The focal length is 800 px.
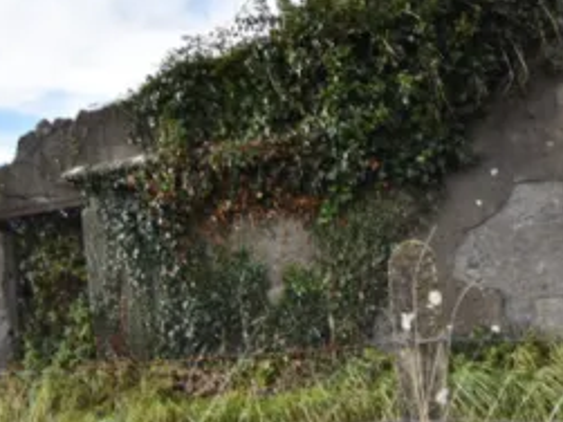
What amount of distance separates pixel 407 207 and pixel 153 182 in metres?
2.81

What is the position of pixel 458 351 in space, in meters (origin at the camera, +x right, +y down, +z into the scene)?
(1.58, 1.25, 7.05)

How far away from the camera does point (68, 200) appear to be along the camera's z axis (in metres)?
9.91

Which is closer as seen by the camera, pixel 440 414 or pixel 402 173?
pixel 440 414

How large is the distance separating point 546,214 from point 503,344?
153cm

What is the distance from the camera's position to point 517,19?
7.88m

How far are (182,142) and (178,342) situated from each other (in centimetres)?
216

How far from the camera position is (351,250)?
8.07 m

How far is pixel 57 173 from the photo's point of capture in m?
9.96

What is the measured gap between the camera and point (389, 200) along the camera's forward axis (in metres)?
8.01

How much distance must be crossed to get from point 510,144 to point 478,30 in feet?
3.82

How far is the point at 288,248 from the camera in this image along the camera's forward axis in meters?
8.41

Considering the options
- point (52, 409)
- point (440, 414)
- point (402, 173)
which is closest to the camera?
point (440, 414)

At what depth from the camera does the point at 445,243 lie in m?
7.93

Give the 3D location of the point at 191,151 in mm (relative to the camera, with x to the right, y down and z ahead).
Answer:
(-968, -637, 8715)

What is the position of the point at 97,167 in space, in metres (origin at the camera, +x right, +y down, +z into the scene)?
(-2.12, -0.50, 9.31)

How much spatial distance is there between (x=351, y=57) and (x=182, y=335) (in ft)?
11.2

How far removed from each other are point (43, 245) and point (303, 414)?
591cm

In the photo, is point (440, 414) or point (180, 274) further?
point (180, 274)

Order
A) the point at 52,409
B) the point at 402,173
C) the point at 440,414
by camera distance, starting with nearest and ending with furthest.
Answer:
the point at 440,414, the point at 52,409, the point at 402,173

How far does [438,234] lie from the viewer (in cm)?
796

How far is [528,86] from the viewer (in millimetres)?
7910

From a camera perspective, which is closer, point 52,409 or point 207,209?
point 52,409
